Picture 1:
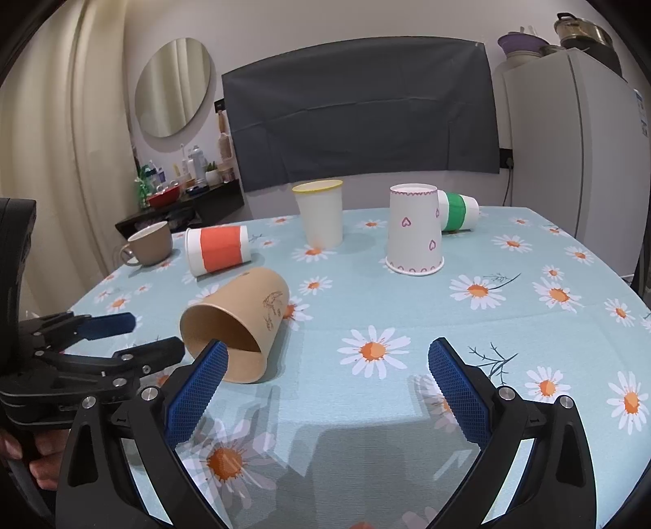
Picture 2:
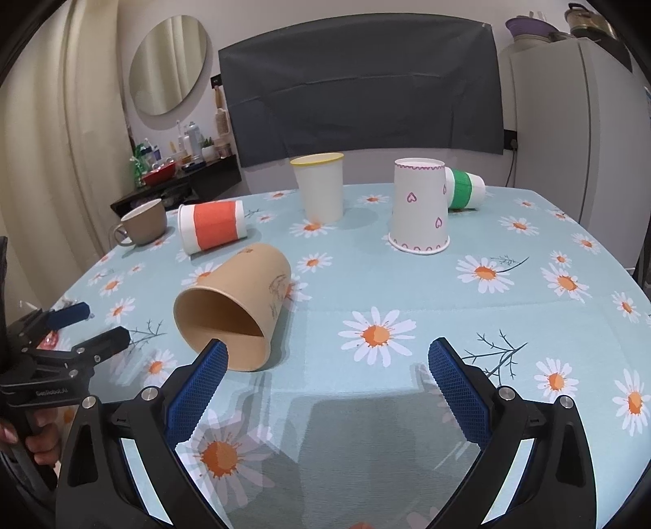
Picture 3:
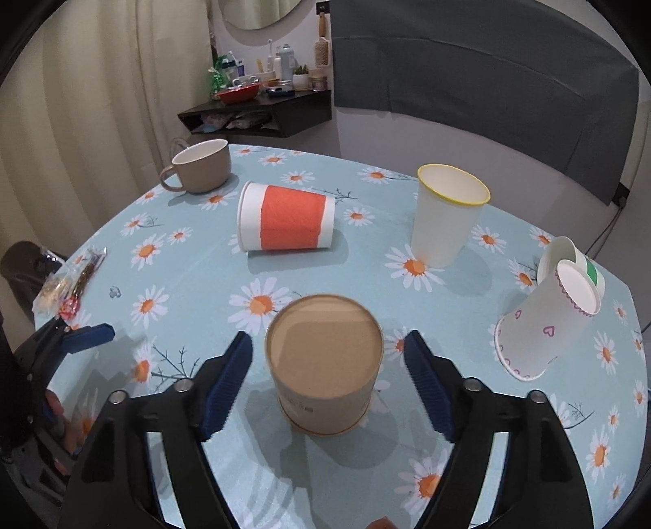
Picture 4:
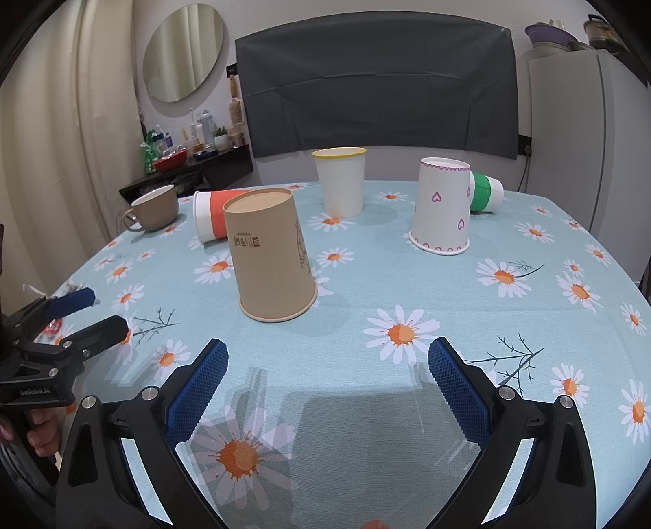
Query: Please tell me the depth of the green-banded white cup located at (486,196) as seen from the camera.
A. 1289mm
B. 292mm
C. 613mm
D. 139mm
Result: B. 292mm
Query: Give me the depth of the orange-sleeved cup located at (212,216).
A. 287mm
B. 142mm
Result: A. 287mm
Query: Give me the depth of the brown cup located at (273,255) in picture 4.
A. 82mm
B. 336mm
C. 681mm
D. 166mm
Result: D. 166mm
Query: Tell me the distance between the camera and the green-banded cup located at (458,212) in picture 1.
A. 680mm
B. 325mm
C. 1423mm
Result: B. 325mm
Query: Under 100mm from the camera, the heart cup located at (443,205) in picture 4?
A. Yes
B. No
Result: B. No
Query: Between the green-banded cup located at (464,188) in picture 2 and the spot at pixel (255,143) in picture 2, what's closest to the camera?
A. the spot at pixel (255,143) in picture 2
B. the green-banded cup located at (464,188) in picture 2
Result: B. the green-banded cup located at (464,188) in picture 2
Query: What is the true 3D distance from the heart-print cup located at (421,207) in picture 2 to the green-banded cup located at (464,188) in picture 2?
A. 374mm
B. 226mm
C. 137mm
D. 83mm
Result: C. 137mm
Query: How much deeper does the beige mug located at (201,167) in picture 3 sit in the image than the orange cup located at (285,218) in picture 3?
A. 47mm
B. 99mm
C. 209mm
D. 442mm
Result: B. 99mm
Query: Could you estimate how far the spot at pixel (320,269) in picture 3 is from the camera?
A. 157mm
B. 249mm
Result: B. 249mm
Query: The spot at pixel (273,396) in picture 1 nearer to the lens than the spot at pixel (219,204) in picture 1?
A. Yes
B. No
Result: A. Yes
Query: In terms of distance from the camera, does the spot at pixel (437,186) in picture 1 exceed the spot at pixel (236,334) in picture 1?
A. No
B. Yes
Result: B. Yes
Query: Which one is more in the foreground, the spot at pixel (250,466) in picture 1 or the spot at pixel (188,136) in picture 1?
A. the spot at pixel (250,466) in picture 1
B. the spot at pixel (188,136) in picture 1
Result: A. the spot at pixel (250,466) in picture 1
